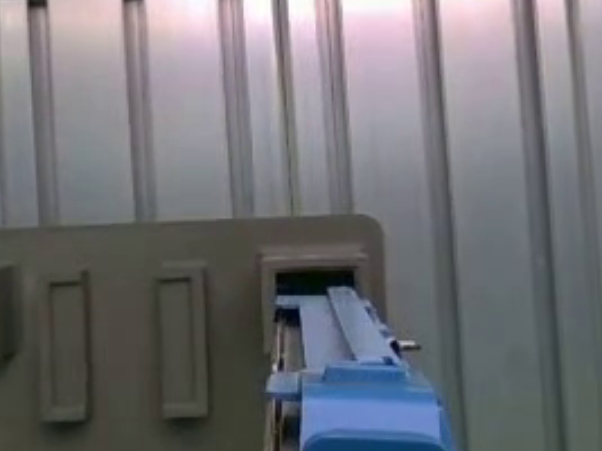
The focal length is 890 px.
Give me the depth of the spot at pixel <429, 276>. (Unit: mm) 362 millimetres.
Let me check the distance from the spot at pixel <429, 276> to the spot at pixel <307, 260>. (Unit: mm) 58 millimetres.
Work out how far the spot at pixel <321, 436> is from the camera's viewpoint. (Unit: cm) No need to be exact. 11 centimetres.
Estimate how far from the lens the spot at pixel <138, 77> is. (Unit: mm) 361 millimetres.
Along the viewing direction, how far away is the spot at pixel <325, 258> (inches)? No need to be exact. 13 inches.
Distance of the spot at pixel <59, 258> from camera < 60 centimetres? Yes.
